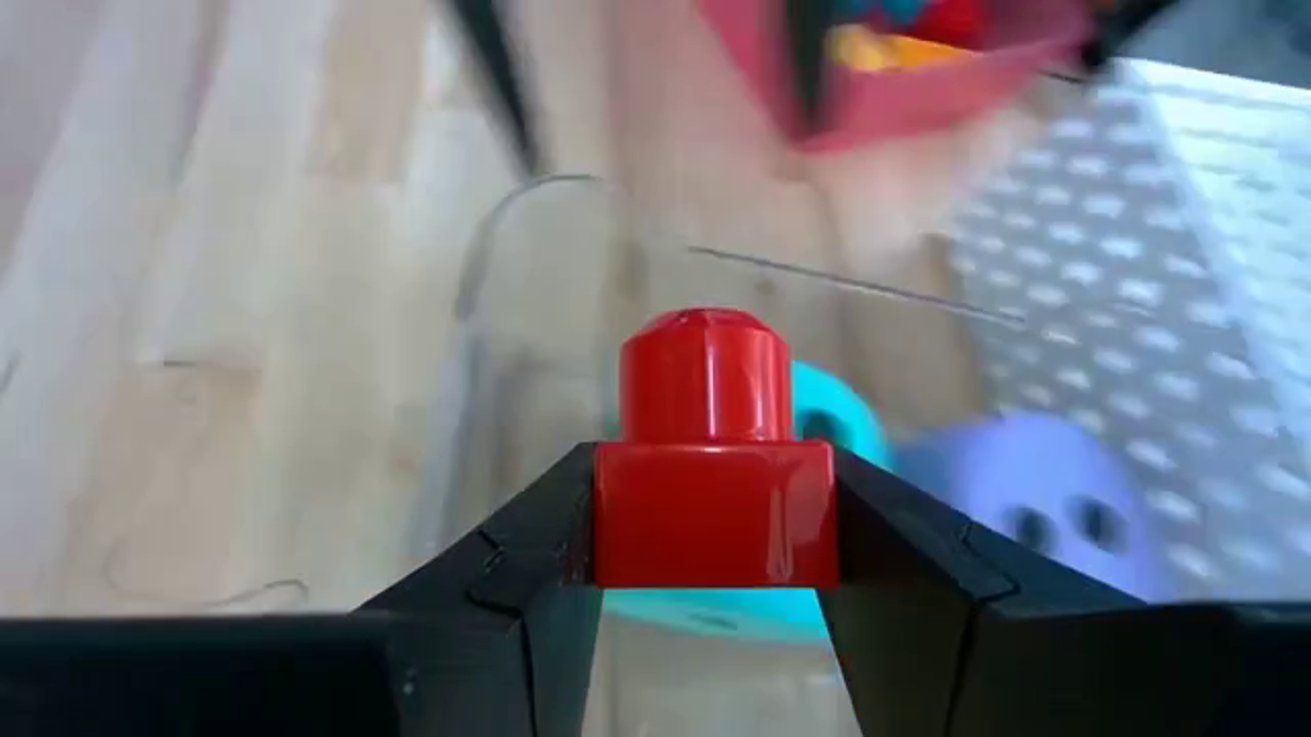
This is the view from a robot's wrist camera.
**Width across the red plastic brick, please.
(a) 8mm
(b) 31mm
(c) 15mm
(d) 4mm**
b

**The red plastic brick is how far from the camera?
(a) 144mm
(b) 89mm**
b

